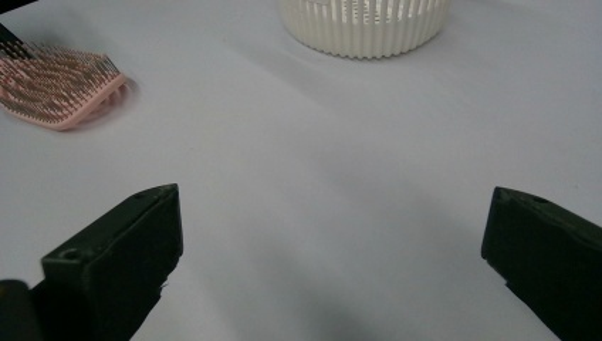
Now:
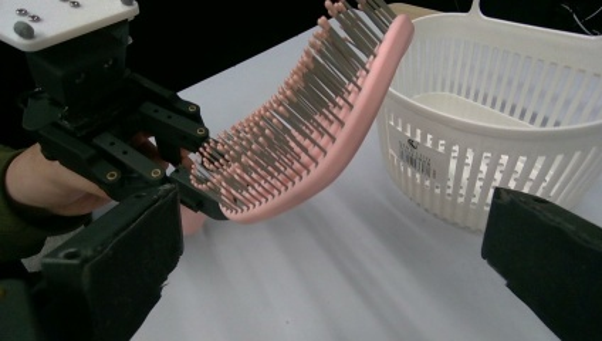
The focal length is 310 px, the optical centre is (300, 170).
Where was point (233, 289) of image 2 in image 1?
[134, 136]
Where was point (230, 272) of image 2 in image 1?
[131, 125]
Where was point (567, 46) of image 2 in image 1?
out of view
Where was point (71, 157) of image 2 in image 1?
out of view
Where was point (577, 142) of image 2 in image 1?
out of view
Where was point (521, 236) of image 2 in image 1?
on the gripper
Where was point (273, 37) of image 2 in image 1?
out of view
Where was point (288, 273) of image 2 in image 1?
[192, 115]
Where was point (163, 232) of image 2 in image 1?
on the gripper
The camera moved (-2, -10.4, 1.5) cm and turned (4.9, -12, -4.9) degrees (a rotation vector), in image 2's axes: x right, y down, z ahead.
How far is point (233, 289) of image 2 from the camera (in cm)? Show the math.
Match in image 1: (134, 136)
Lens distortion: small
Corrected for the turn = (134, 136) rotated by (-4.9, 12, 4.9) degrees = (213, 154)
Disparity in y = 154 - 289 = -135 px
Pixels from centre = 154 - 170 = -16 px
Depth = (focal length * move down - pixels from centre * move ahead) / disparity = (310 * (-10.4) - (-16) * 1.5) / (-135) = (-3224 - (-24)) / (-135) = -3200 / (-135) = 23.7 cm
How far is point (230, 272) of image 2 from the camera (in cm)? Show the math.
Match in image 1: (131, 125)
Lens distortion: small
Corrected for the turn = (131, 125) rotated by (-4.9, 12, 4.9) degrees = (212, 144)
Disparity in y = 144 - 272 = -128 px
Pixels from centre = 144 - 170 = -26 px
Depth = (focal length * move down - pixels from centre * move ahead) / disparity = (310 * (-10.4) - (-26) * 1.5) / (-128) = (-3224 - (-39)) / (-128) = -3185 / (-128) = 24.9 cm
